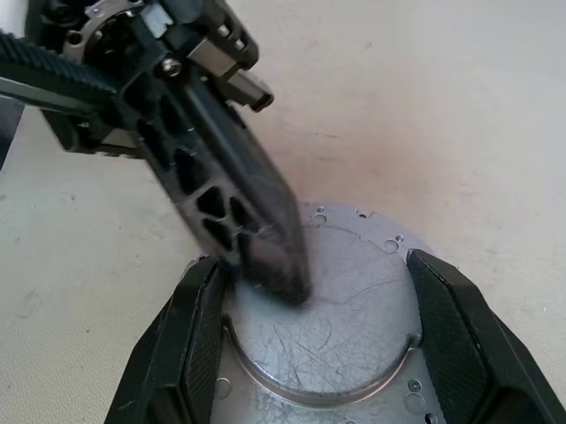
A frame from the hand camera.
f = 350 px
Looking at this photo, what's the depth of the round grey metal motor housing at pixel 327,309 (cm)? About 9.5cm.
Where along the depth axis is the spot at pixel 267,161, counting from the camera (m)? Roughly 0.097m from the viewpoint.
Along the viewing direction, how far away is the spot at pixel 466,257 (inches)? I'd say 5.4in.
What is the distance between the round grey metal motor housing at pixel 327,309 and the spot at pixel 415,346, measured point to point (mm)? Estimated: 24mm.
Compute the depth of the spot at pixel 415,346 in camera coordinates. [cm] 9.0cm, roughly.
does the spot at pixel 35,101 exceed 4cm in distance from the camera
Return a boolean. True
